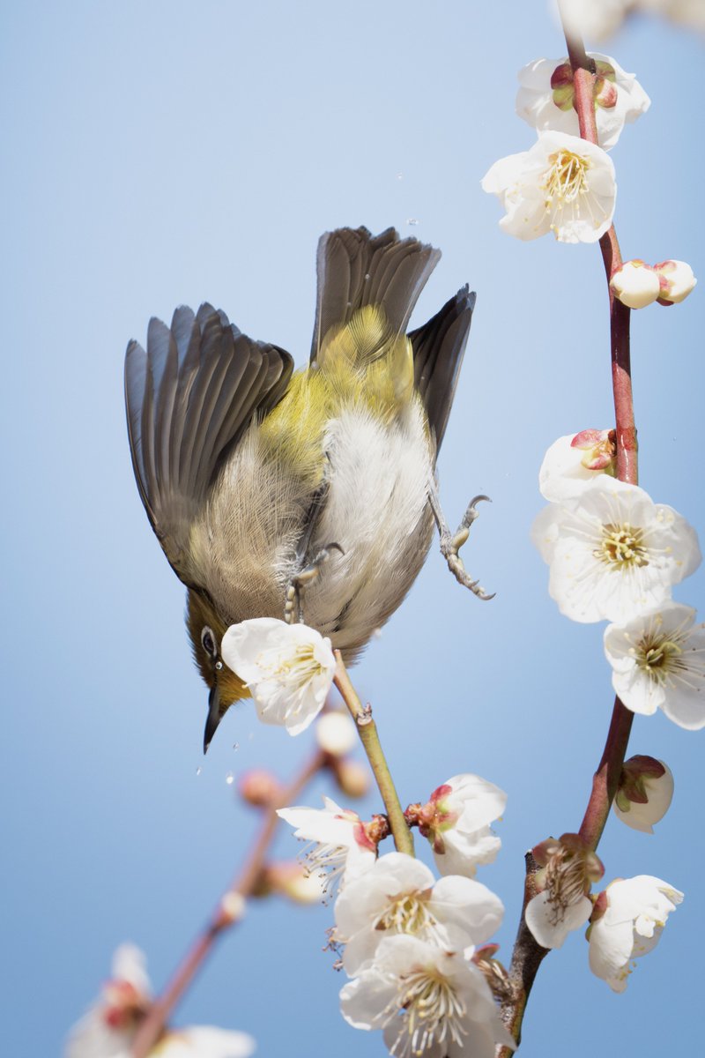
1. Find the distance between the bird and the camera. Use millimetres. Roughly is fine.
It's 319 mm away.
